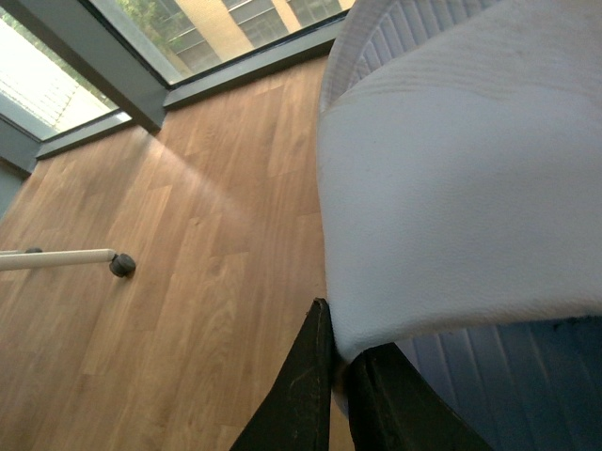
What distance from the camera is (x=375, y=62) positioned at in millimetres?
135

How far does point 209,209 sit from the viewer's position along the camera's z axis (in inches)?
36.87

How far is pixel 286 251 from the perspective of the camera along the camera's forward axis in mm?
744

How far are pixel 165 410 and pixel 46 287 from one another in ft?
2.42

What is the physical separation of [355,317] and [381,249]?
0.59 inches

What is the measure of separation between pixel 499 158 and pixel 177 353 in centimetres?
78.4

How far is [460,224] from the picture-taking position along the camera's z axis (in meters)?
0.07

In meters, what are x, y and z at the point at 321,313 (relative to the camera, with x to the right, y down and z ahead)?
(0.005, 0.018, 0.084)

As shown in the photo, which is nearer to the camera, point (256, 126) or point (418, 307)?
point (418, 307)

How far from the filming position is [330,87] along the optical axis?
129mm

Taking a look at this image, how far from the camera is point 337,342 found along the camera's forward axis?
0.255 ft

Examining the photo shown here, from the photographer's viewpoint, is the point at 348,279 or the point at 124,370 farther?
the point at 124,370

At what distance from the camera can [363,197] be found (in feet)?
0.28

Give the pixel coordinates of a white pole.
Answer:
(55,260)

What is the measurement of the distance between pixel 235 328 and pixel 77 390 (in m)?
0.45

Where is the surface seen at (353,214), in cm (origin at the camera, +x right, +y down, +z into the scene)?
(1.2, -0.4, 8.5)

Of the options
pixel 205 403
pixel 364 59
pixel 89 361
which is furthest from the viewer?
pixel 89 361

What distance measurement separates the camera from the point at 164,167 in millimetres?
1158
